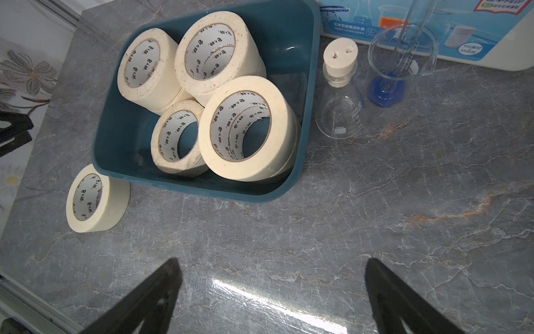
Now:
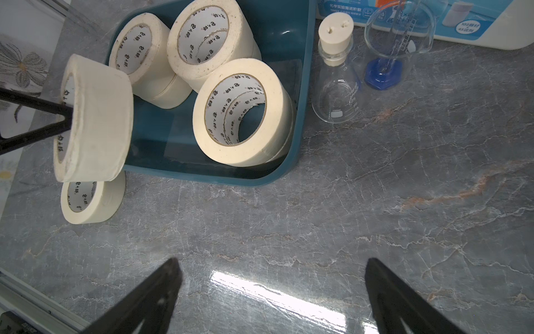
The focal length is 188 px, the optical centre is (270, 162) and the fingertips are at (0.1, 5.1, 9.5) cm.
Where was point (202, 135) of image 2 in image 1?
[207, 150]
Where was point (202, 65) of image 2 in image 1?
[209, 81]
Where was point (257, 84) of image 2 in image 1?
[262, 101]
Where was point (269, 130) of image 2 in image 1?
[274, 148]
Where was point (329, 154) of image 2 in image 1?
[332, 169]
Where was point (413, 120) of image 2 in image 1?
[417, 137]
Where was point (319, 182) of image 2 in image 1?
[323, 197]
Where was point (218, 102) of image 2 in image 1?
[224, 117]
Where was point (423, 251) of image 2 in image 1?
[427, 270]
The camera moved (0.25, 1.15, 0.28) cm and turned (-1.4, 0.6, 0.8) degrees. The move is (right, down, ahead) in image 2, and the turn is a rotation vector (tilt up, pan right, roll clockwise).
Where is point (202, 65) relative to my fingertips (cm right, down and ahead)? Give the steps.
Same point in image 1: (209, 81)
Lens distortion: small, but non-square pixels can throw off triangulation
Depth ≈ 23.8 cm
Right of the camera ≈ -8.6 cm
Down from the camera ≈ -11.4 cm
Offset = (right, down, depth) - fingertips = (-8.6, -11.4, 23.8) - (0.1, 5.1, 9.5) = (-8.7, -16.5, 14.3) cm
Between the fingers? no
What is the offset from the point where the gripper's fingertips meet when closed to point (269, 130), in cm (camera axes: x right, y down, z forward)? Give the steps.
Same point in image 1: (274, 148)
Lens distortion: small, but non-square pixels can throw off triangulation
Depth ≈ 19.4 cm
Right of the camera ≈ -0.1 cm
Down from the camera ≈ -3.0 cm
Offset = (right, down, depth) - fingertips = (-0.1, -3.0, 19.4) - (0.1, 5.1, 9.5) = (-0.2, -8.1, 9.9) cm
Between the fingers? no
